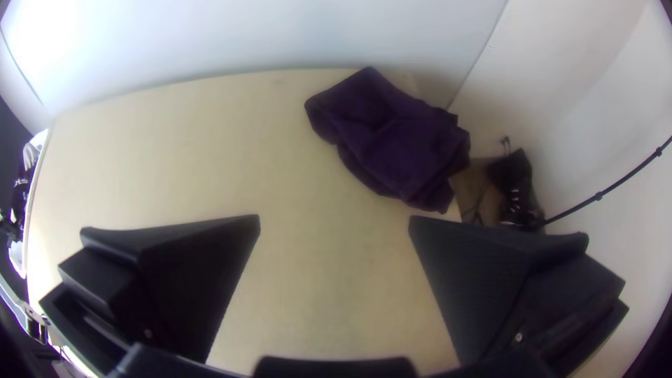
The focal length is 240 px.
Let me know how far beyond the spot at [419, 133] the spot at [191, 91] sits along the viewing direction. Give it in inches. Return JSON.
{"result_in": 4.1}
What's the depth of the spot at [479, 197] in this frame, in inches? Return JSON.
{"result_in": 53.0}
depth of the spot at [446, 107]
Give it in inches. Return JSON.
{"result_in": 34.1}
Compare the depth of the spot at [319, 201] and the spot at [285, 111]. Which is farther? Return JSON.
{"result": "spot at [285, 111]"}
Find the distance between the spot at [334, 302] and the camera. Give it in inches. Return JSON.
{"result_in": 11.9}
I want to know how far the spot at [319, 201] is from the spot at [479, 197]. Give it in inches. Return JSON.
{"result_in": 53.8}
